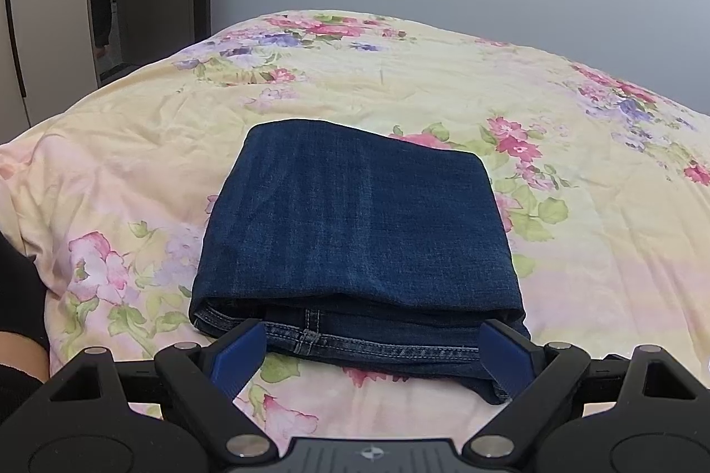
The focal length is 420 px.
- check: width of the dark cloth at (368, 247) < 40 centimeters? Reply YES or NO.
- YES.
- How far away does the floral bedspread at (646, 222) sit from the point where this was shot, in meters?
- About 0.477 meters.
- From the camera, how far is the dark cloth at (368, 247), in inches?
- About 12.6 inches.
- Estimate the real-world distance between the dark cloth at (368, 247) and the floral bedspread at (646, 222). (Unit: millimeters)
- About 409 millimeters.
